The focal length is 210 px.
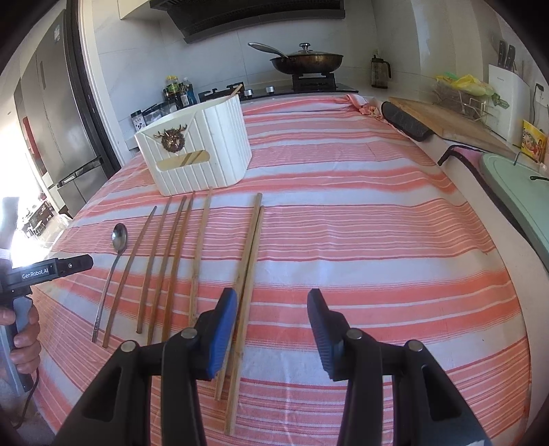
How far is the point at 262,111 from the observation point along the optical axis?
588mm

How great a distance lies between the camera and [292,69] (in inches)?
25.66

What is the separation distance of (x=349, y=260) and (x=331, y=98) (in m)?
0.584

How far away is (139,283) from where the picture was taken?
0.653ft

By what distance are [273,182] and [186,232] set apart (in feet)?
0.451

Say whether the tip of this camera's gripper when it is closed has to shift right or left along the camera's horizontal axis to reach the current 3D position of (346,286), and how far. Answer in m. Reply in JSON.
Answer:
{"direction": "right", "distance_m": 0.061}

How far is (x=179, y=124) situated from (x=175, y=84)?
1091mm

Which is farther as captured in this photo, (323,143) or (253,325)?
(323,143)

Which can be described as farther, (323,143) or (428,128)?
(323,143)

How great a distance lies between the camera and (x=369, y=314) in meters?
0.141

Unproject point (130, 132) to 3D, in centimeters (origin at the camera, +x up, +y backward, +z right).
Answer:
(50.0, -74.9, -66.9)

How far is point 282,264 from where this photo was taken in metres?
0.192

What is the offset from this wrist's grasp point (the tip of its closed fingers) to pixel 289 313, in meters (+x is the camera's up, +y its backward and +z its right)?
(-0.023, -0.027, 0.014)

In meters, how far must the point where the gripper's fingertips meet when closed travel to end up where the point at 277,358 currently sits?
0.049

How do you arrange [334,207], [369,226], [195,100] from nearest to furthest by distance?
[369,226], [334,207], [195,100]

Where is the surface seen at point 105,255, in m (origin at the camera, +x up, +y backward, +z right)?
(-0.028, -0.247, -0.252)

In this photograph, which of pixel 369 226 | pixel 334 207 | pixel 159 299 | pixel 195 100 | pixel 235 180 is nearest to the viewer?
pixel 159 299

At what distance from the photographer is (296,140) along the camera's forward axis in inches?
15.49

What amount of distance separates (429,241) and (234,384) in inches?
8.65

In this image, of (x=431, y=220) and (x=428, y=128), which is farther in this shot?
(x=428, y=128)

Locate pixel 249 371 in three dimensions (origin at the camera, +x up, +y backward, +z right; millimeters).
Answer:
(-94, -126, -15)

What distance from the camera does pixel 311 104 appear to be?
1.803ft

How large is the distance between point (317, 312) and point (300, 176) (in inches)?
9.27

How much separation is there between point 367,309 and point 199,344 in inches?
4.99

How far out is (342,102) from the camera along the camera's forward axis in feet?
1.734

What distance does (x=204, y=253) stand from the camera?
218 mm

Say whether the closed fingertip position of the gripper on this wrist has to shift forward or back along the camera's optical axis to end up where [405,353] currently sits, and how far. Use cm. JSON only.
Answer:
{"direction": "back", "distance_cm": 6.8}
